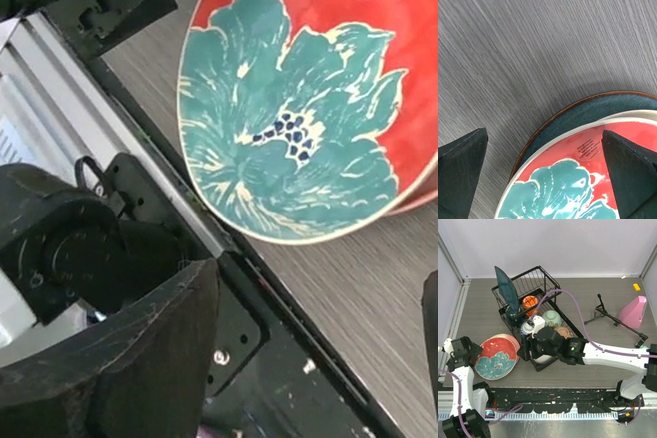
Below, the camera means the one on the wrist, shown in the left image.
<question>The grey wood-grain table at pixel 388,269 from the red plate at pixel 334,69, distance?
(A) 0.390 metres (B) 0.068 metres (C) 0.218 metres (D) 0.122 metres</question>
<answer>(D)</answer>
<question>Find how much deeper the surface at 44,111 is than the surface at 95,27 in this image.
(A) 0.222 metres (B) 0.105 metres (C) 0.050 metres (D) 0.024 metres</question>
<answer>(A)</answer>
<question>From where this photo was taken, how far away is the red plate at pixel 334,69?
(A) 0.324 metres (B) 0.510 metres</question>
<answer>(A)</answer>
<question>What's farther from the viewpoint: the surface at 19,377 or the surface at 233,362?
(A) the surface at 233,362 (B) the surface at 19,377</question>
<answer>(A)</answer>
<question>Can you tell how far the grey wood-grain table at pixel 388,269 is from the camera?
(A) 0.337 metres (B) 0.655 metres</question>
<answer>(A)</answer>
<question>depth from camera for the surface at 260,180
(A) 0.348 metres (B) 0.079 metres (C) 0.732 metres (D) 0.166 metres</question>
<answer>(A)</answer>
